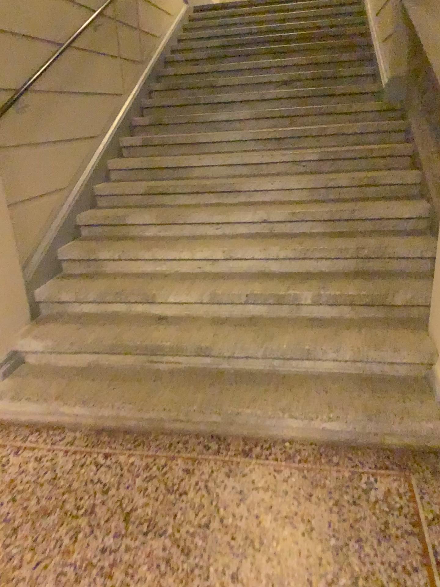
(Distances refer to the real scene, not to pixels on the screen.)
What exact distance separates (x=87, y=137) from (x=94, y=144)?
0.11 metres

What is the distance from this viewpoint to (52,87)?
3174mm

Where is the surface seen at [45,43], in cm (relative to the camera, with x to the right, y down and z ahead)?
(-110, -155, 309)

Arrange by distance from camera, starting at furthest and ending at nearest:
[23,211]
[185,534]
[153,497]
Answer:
1. [23,211]
2. [153,497]
3. [185,534]

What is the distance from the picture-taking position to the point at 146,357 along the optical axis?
2543 mm

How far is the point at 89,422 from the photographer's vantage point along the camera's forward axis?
2248 mm

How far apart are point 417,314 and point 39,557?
1.99 m

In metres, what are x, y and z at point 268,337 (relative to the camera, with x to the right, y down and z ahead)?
(0.25, 0.25, 2.44)

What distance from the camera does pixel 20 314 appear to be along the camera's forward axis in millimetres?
2795

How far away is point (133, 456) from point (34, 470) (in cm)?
42

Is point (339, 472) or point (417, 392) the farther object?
point (417, 392)

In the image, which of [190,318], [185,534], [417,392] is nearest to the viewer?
[185,534]

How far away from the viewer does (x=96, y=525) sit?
1.77 metres

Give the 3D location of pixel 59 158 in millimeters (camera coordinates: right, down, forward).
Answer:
(-1071, -865, 3264)

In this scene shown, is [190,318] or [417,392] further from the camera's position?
[190,318]

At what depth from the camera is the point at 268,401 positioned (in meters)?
2.20

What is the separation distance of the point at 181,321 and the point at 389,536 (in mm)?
1433

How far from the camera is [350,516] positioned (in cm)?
175

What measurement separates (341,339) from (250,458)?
0.73 m

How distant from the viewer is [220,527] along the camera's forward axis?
5.70 feet

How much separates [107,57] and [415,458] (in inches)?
148

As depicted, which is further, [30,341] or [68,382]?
[30,341]

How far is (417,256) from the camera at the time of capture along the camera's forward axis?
2764 millimetres
